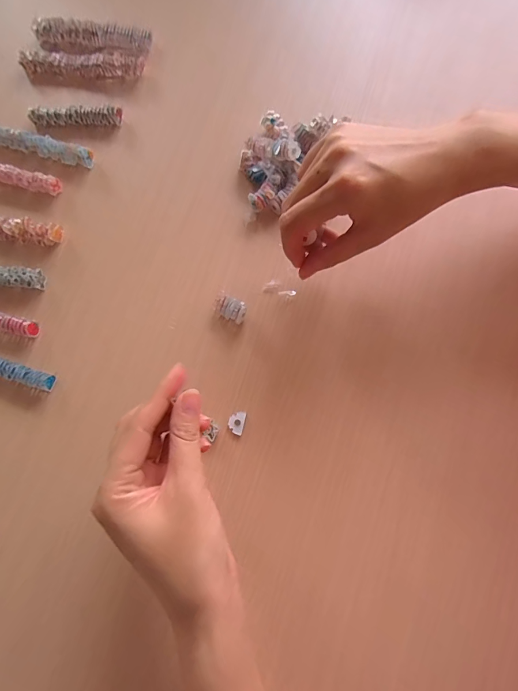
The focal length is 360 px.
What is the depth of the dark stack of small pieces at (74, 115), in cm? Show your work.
Endpoints: (27, 116), (122, 116)
Actual size ~ 9.3 cm
Size in pixels = 122 - 27 = 95 px
Distance = focal length * actual size / size in pixels = 360 * 9.3 / 95 = 35.2 cm
